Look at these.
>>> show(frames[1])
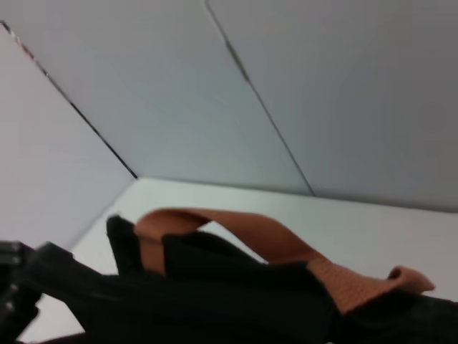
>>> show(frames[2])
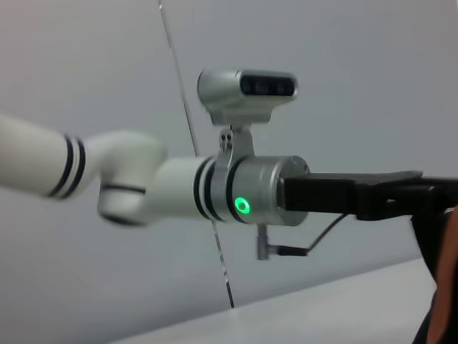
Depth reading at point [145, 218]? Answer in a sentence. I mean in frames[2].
The depth is 24.2 inches.
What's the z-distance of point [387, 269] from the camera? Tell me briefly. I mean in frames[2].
About 34.3 inches from the camera.
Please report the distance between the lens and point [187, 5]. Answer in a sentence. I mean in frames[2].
It's 32.2 inches away.
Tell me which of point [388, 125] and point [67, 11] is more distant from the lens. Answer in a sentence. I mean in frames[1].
That's point [67, 11].
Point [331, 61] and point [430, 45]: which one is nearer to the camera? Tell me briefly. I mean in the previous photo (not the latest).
Point [430, 45].
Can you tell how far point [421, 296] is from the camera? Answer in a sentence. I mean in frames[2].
It's 29.9 inches away.
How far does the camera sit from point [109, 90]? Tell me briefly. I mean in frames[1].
25.1 inches from the camera.
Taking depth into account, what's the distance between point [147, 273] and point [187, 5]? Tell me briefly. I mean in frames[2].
Somewhere around 14.3 inches.
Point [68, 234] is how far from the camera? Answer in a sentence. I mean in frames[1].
I'd estimate 30.3 inches.
